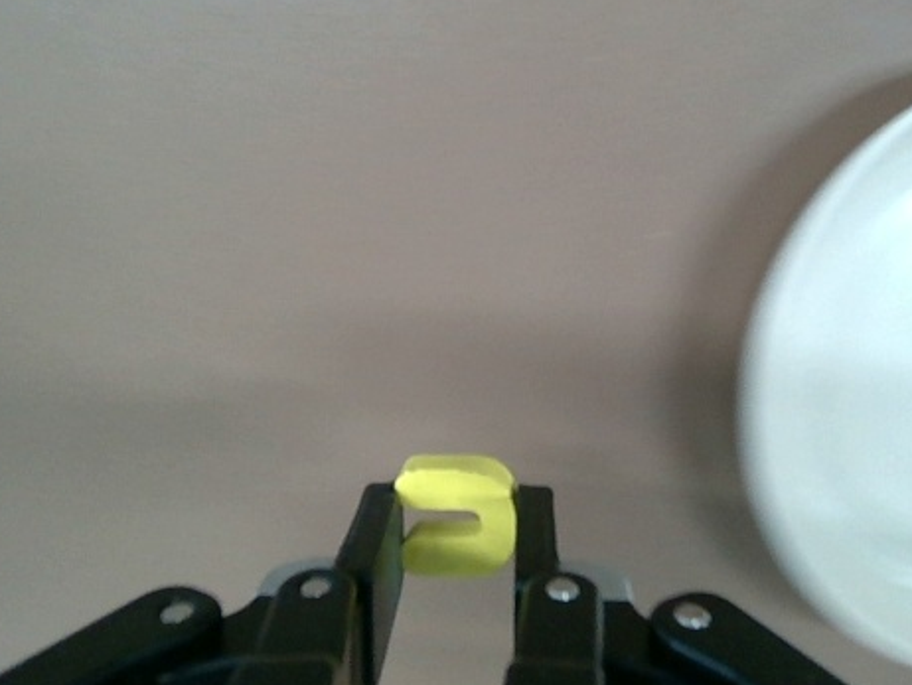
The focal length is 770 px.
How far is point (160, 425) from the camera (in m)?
0.236
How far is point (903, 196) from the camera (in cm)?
23.2
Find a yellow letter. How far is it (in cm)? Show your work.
Pixel: (456, 504)
Edges: (455, 455), (455, 577)
Size in pixels = 577 − 455 = 122 px
True size ≈ 2.4 cm
Depth = focal length × true size / size in pixels = 770 × 2.4 / 122 = 15.1 cm
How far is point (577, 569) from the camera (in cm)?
12.6
